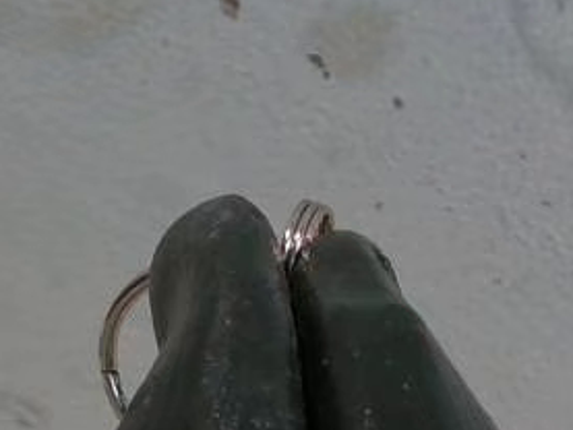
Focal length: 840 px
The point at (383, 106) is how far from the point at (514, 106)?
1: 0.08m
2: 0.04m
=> 2: 0.04m
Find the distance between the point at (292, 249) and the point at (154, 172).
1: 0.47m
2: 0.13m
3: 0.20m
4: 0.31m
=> 3: 0.20m
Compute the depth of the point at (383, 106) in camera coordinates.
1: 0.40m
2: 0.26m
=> 2: 0.26m
